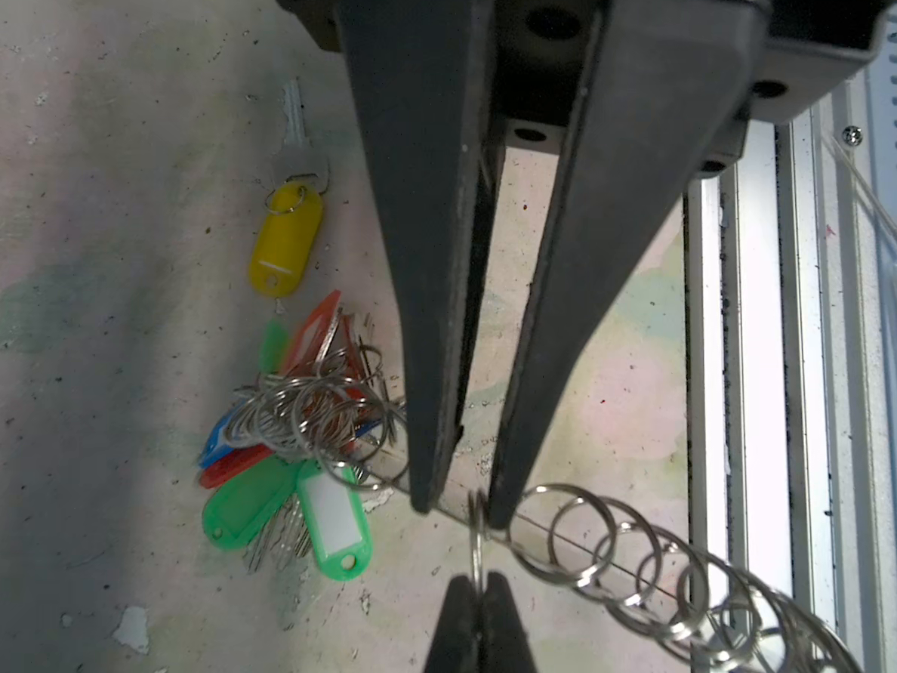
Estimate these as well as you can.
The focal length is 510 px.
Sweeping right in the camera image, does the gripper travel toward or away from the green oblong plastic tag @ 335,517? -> away from
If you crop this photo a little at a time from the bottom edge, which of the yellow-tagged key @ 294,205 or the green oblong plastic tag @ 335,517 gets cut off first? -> the green oblong plastic tag
